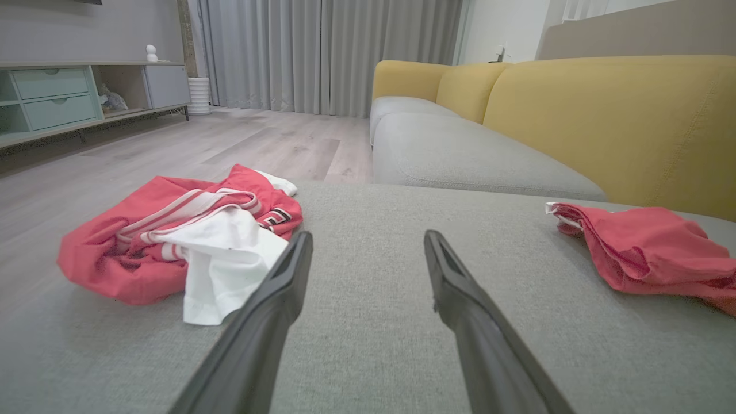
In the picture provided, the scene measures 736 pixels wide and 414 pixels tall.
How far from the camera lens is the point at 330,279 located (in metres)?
0.252

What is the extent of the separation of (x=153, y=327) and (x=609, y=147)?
1.032 metres

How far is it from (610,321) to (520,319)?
0.081 meters

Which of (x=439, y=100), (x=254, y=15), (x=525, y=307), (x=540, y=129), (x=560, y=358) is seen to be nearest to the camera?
(x=560, y=358)

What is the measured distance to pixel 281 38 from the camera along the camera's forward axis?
3289 mm

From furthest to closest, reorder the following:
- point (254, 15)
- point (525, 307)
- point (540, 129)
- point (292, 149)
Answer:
point (254, 15), point (292, 149), point (540, 129), point (525, 307)

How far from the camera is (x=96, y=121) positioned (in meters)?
1.674

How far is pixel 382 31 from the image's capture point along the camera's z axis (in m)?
3.283

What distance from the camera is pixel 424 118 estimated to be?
4.314 ft

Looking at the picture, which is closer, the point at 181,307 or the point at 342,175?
the point at 181,307

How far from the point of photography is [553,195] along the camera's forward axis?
2.215 ft

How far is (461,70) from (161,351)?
2412mm

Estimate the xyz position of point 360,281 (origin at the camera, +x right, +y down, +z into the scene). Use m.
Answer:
(-0.007, 0.056, 0.252)

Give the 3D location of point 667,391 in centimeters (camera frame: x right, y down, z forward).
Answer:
(20.9, 12.1, 18.1)

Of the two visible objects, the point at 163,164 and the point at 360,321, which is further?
the point at 163,164

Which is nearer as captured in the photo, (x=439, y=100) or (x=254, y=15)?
(x=439, y=100)

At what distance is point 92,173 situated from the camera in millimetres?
1387

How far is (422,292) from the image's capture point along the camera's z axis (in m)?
0.244

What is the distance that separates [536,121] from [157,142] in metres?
2.339

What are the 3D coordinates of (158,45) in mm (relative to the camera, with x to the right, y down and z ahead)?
(-1951, -1628, 2528)

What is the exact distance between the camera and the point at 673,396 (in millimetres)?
179

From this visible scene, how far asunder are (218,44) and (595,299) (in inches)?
167.03

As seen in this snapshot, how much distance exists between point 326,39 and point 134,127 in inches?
88.84
